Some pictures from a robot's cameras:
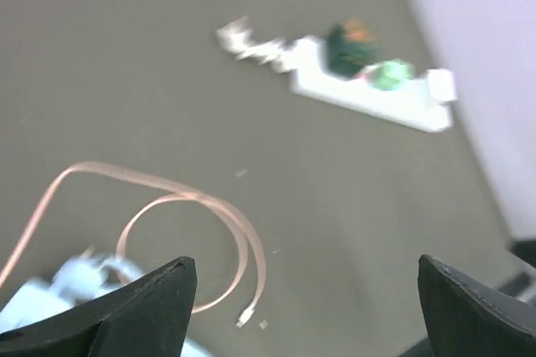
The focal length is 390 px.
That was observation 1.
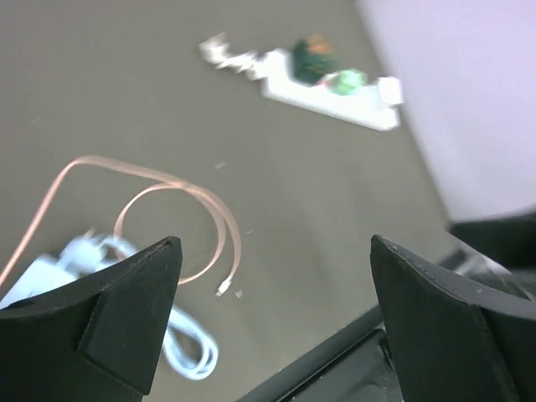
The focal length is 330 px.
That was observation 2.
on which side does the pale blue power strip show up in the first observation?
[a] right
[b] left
b
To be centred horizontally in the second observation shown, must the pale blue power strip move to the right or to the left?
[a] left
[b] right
b
